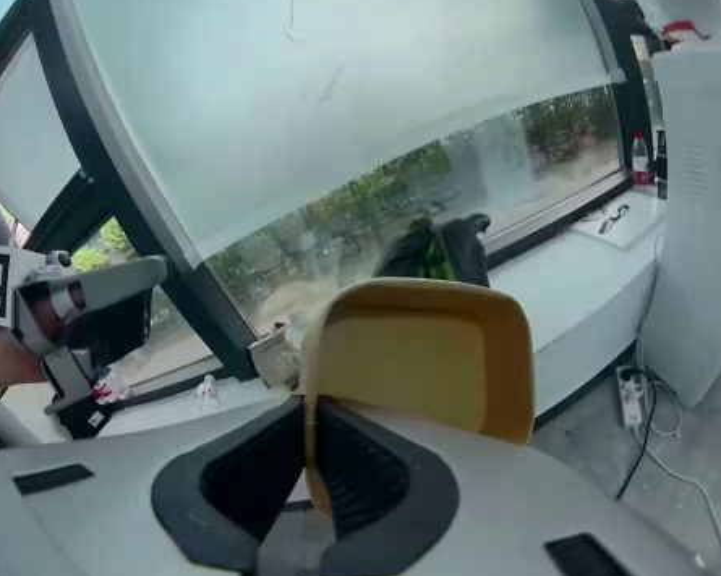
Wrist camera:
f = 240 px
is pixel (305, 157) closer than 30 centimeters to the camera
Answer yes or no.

no

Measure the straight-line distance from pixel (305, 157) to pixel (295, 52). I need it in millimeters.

Roughly 260 millimeters in a straight line.

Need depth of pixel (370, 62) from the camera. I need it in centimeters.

Approximately 45.6 centimeters.

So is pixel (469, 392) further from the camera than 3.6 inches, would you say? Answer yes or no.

yes

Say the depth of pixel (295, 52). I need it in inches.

16.1 inches from the camera.

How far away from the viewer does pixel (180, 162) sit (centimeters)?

It's 45.7 centimeters away.

